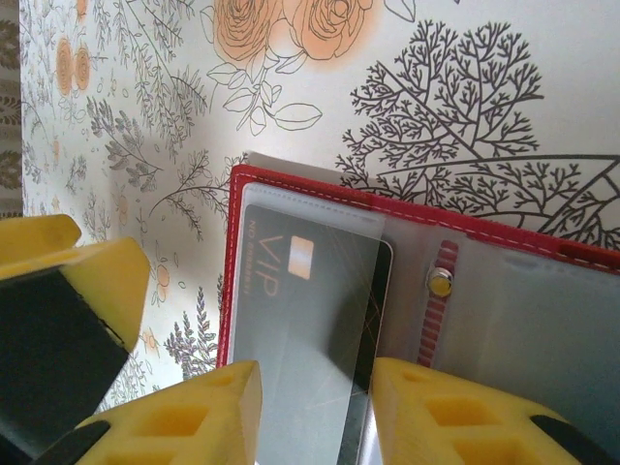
Which direction, left or right as seen in the image, should the snap stud be nudged to get it farther from the dark credit card at (291,320)?
right
If a pointer landed on the dark credit card at (291,320) when it was meant for the snap stud, which direction would correct it, right or left?
right
